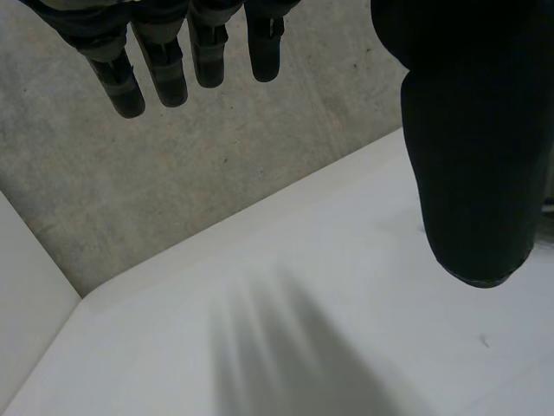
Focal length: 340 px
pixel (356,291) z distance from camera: 27 cm.
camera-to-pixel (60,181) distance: 59 cm.
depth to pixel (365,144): 70 cm.
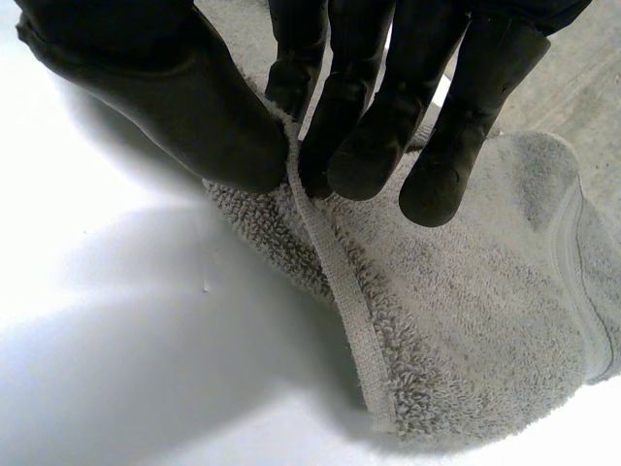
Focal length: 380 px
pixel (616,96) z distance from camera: 53 cm.
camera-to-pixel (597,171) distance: 55 cm.
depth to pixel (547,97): 59 cm.
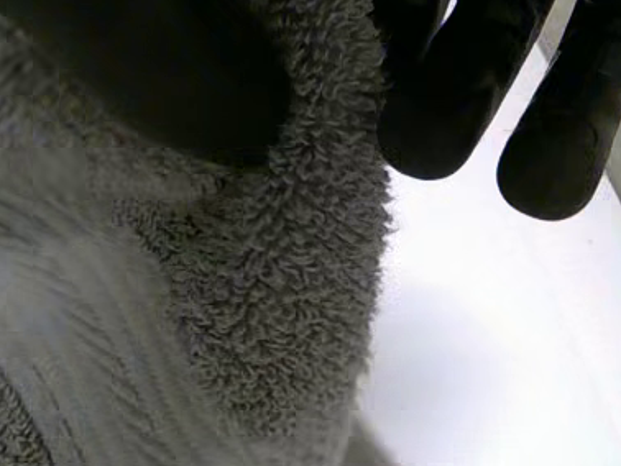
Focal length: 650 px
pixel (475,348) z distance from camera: 43 cm.
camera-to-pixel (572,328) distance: 49 cm.
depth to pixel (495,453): 40 cm.
